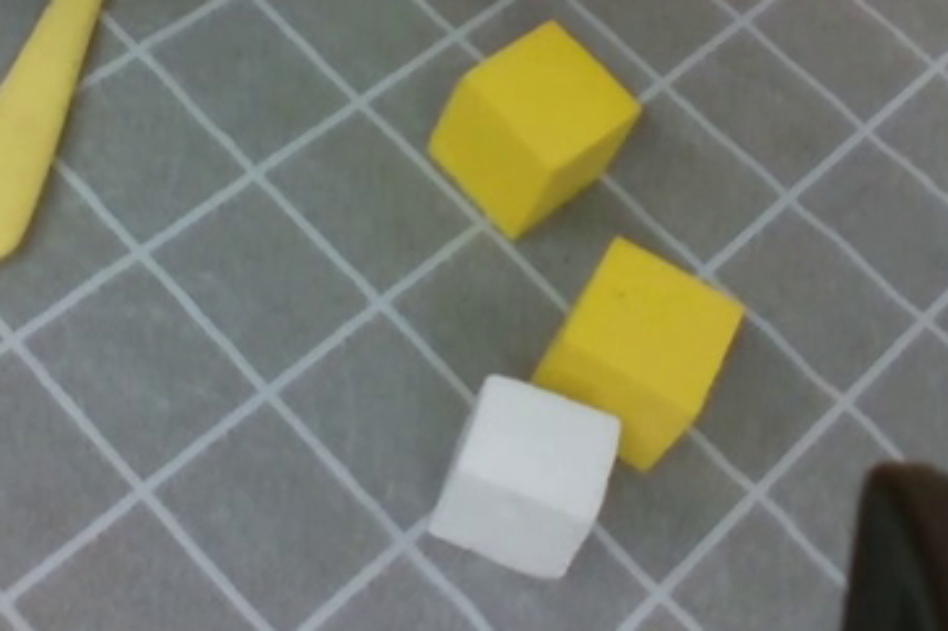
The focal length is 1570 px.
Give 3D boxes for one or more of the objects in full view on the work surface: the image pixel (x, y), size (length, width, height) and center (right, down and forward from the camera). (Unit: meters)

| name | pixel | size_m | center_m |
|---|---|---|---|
| white cube | [523, 492] | [0.034, 0.030, 0.039] | [0.009, 0.039, 0.373] |
| yellow cube | [645, 344] | [0.037, 0.036, 0.038] | [0.036, 0.012, 0.396] |
| yellow cube | [541, 120] | [0.039, 0.037, 0.037] | [0.015, -0.046, 0.419] |

